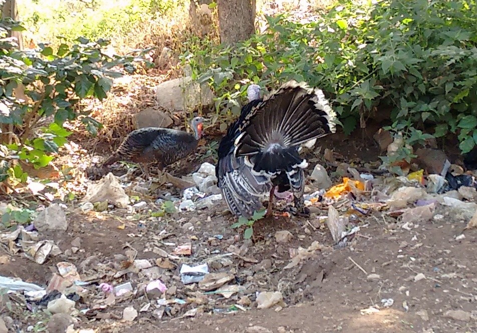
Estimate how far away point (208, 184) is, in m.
6.141
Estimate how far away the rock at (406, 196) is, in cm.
470.7
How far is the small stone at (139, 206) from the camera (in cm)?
566.4
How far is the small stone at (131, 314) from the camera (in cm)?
351.0
